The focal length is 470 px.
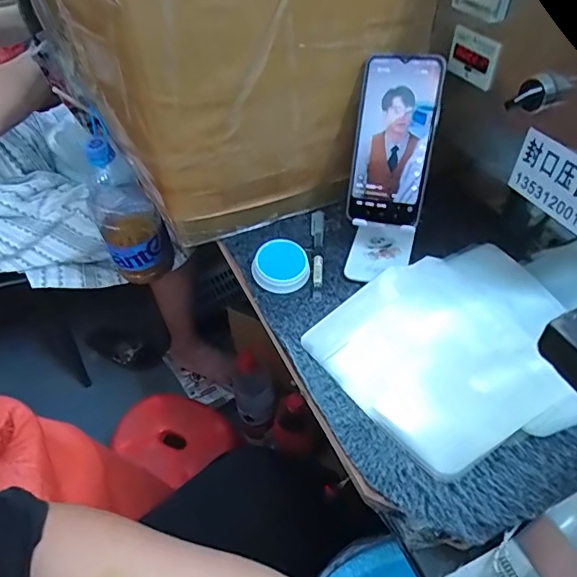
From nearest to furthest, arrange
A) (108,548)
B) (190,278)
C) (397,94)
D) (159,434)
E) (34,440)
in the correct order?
(108,548)
(397,94)
(34,440)
(159,434)
(190,278)

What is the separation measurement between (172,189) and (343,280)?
213mm

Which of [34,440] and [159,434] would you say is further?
[159,434]

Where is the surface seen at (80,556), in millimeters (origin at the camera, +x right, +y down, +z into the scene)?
(-139, 179, 309)

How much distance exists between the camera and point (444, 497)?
0.360m

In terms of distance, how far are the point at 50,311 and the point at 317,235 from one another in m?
0.794

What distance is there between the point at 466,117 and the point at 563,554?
46.8cm

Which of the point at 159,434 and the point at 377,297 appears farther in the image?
the point at 159,434

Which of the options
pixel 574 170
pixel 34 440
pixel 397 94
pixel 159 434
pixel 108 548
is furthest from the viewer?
pixel 159 434

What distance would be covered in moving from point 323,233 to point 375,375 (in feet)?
0.671

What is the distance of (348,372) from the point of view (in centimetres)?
44.1

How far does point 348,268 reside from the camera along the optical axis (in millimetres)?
524

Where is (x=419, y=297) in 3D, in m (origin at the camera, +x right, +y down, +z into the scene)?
(0.130, 0.009, 0.472)

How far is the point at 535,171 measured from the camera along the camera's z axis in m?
0.432

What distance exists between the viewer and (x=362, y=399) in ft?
1.398

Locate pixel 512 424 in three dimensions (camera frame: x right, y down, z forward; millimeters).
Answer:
(181, 110, 383)

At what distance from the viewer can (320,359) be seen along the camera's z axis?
452 millimetres

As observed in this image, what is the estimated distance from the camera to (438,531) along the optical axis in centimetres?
35.0

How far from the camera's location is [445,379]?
42.1 centimetres

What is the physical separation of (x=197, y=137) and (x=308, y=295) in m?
0.197

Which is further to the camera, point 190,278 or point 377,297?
point 190,278

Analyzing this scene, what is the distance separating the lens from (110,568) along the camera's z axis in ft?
0.987

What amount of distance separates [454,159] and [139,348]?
92.6 centimetres
